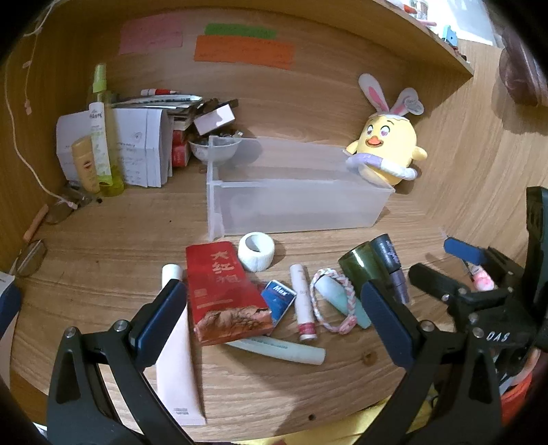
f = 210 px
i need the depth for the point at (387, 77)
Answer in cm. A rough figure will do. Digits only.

40

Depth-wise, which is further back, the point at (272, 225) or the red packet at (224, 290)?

point at (272, 225)

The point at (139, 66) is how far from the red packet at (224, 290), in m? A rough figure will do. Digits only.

0.47

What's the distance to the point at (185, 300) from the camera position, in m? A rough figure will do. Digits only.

0.10

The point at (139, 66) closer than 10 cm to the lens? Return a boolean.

False

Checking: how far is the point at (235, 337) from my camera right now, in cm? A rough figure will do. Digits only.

13

